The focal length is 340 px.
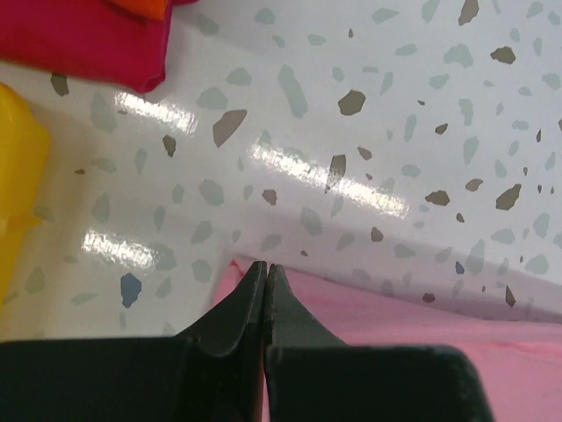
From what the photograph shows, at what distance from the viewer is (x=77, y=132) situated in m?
0.192

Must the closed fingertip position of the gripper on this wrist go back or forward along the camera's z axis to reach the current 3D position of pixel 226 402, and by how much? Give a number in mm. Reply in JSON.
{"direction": "back", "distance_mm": 93}

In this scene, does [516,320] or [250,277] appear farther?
[516,320]

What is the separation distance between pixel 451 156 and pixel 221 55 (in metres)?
0.167

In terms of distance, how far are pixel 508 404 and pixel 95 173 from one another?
1.194 feet

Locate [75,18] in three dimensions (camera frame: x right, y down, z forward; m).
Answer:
(-0.099, -0.091, 0.158)

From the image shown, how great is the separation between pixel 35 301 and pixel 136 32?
0.163 metres

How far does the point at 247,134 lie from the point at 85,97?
92 millimetres

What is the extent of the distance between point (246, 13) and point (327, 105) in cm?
7.2

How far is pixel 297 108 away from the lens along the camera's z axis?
213mm

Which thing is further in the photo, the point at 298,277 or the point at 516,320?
the point at 516,320

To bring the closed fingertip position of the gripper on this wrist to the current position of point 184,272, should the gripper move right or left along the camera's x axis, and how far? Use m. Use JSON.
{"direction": "left", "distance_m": 0.056}

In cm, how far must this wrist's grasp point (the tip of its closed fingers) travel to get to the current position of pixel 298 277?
8.5

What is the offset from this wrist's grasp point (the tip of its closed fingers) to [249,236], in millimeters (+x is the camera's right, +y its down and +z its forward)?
(-15, -10, 71)

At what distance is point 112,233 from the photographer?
0.203 m

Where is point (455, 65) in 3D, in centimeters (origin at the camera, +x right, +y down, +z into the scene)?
(11.4, -10.0, 22.8)

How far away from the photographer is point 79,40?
6.37 inches

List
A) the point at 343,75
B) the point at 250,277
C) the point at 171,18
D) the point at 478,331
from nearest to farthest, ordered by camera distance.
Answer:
the point at 250,277
the point at 171,18
the point at 343,75
the point at 478,331

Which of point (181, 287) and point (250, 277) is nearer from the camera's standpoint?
point (250, 277)

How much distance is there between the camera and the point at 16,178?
0.152 m

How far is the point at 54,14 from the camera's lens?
15.6 cm

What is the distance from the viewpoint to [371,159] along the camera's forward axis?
22.7 centimetres

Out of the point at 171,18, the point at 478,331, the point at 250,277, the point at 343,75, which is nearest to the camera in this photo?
the point at 250,277

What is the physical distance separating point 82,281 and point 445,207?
0.243m

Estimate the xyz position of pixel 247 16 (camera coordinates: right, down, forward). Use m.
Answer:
(-0.023, -0.116, 0.200)

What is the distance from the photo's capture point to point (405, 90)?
0.224 m

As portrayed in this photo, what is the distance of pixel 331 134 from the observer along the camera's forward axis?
22.0 cm
